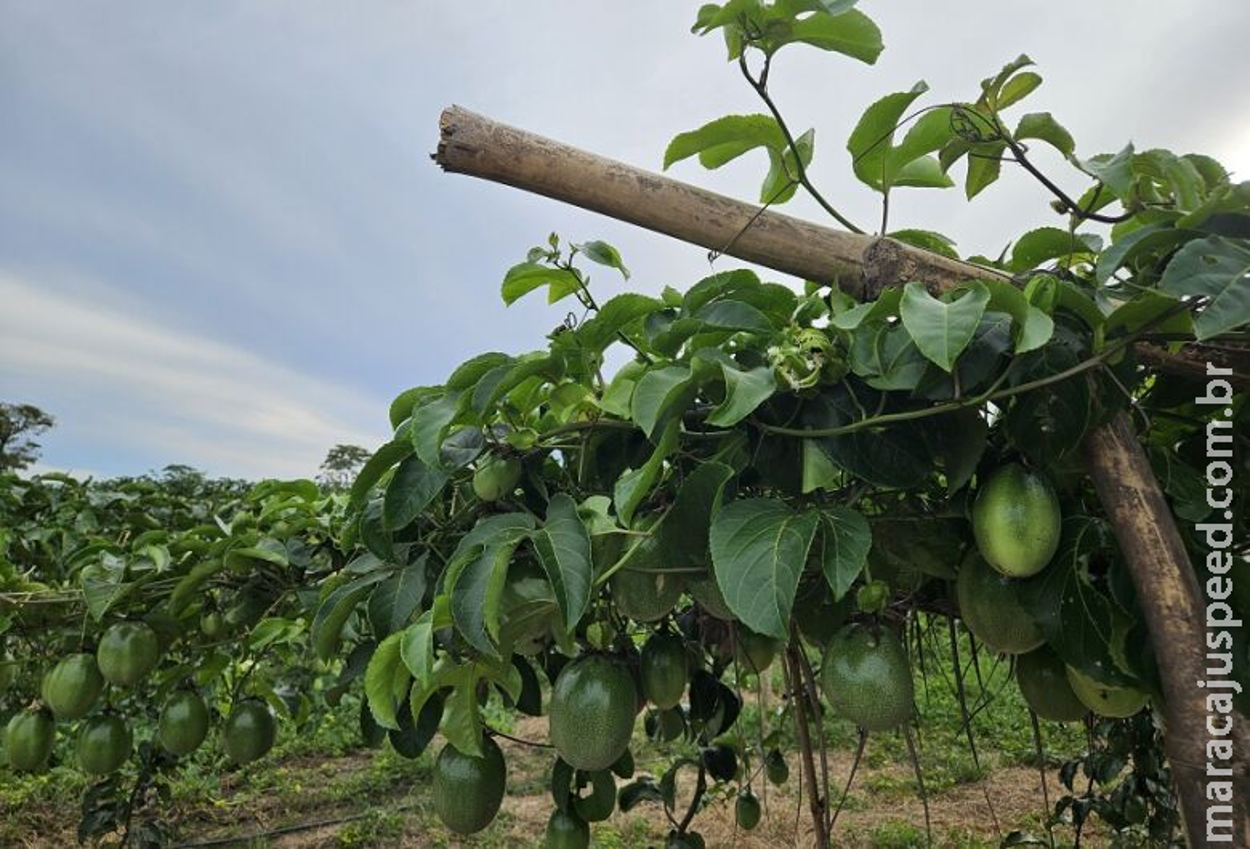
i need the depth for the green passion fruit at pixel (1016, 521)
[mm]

Approx. 722 millimeters

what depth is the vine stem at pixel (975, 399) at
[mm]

Approx. 673 millimeters

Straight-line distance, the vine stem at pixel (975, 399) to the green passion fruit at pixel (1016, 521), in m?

Approx. 0.109 meters

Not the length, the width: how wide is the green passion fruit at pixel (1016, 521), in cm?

Approx. 6.4 centimeters

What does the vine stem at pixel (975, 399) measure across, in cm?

Approx. 0.6 centimeters

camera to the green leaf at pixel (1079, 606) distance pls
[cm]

Approx. 75.4 centimeters

